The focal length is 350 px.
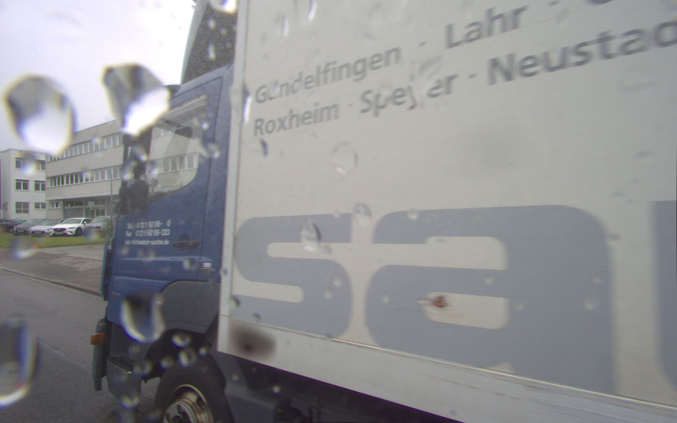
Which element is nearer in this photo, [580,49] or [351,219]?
[580,49]

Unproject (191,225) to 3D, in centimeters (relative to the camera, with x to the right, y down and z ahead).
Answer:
(-89, 4, 209)

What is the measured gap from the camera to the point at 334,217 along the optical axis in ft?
4.48

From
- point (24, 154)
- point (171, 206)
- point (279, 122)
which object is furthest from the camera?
point (24, 154)

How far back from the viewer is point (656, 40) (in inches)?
42.2

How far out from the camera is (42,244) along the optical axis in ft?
59.3

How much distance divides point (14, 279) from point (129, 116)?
1029 cm

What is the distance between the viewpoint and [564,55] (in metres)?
1.22

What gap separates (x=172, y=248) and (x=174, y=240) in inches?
2.1

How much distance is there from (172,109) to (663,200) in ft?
8.70

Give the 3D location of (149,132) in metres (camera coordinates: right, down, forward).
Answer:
(-1.28, -0.56, 2.33)

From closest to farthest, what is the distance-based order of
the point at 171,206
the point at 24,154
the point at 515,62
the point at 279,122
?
the point at 515,62 → the point at 279,122 → the point at 171,206 → the point at 24,154

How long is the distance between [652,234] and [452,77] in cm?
76

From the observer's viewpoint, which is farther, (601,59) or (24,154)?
(24,154)

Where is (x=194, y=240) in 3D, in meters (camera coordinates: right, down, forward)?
(-0.84, 0.13, 2.02)

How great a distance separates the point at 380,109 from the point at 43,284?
10.8 metres

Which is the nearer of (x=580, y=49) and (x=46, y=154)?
(x=580, y=49)

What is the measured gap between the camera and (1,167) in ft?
200

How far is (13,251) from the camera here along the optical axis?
16.1m

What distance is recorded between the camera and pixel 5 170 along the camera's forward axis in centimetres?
6104

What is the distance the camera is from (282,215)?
1.40 meters

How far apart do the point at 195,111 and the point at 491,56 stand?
6.86ft

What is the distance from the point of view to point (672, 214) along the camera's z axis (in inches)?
40.3
